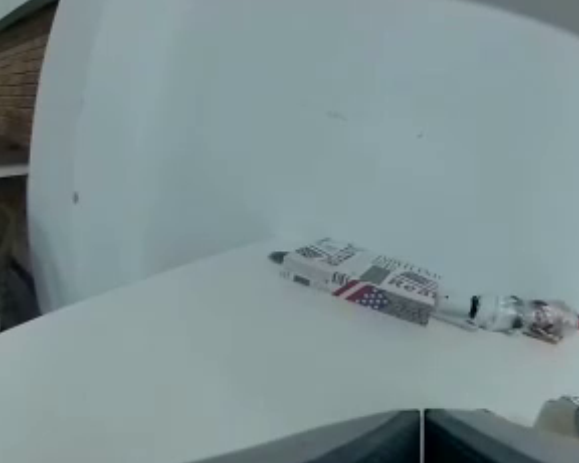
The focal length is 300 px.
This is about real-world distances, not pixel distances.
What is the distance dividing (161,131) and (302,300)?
0.684 metres

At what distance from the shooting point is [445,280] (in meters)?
0.532

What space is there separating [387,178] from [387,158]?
0.039m

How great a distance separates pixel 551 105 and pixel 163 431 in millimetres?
692

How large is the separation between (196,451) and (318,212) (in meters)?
0.513

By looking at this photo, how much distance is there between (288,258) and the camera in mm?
519

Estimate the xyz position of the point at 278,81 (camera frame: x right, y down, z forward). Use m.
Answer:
(-0.039, -0.327, 0.667)

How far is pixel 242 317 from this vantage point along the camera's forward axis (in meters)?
0.391

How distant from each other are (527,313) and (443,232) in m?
0.220

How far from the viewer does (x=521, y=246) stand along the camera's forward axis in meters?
0.444

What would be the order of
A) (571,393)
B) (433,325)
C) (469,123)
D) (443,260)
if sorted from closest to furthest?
1. (571,393)
2. (433,325)
3. (469,123)
4. (443,260)

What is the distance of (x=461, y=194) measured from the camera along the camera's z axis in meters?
0.495

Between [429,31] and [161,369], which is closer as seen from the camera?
[161,369]

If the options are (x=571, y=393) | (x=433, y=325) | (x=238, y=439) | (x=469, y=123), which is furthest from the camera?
(x=469, y=123)

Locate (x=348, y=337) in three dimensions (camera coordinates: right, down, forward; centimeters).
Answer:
(6.9, 13.4, 36.9)

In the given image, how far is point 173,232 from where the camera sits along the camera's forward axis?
90.5 centimetres

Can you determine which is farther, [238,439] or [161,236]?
[161,236]

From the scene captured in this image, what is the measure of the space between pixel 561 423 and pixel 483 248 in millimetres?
402

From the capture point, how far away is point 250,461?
0.071 metres

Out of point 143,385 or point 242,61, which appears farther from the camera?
point 242,61

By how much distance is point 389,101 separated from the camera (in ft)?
1.792

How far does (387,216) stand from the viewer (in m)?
0.579

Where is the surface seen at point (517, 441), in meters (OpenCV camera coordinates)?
(0.057, 0.059, 0.055)
